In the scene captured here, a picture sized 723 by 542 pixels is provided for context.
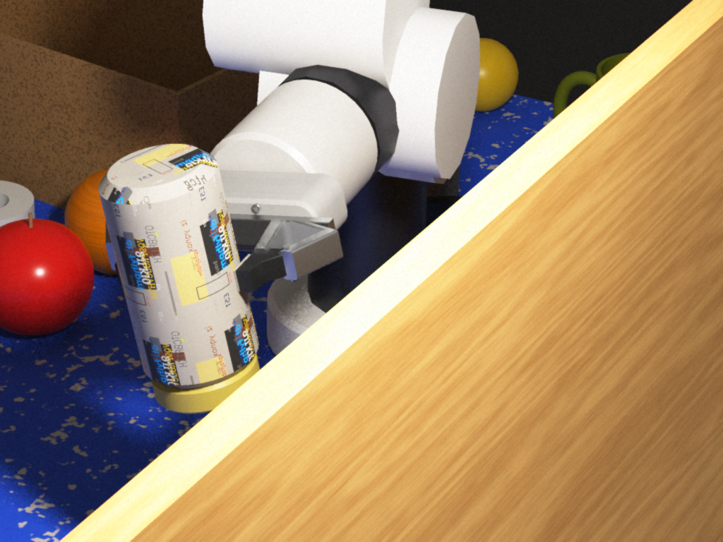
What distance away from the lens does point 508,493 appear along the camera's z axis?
1.18 metres

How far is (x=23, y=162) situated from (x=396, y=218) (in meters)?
0.36

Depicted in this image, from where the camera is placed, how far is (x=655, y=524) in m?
1.39

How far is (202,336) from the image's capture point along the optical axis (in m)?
1.34

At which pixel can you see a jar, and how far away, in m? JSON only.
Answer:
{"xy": [180, 275], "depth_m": 1.323}

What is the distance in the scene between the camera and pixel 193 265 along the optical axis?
1323 mm

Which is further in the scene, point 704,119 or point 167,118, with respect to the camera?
point 167,118

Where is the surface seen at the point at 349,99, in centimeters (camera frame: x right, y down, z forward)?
(-0.6, -9.5, 145.9)

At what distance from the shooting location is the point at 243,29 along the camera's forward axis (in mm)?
1481

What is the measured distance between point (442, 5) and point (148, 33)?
20.39 inches

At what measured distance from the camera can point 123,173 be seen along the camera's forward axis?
52.28 inches

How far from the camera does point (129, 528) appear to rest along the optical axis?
34.80 inches

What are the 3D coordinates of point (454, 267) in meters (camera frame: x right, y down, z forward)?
(0.037, -0.002, 1.066)

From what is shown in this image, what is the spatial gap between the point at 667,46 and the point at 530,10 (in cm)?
121.4

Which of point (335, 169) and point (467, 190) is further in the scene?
point (467, 190)

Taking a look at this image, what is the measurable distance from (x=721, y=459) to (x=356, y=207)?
0.30 m

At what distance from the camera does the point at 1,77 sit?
6.154ft

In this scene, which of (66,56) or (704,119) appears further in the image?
(66,56)
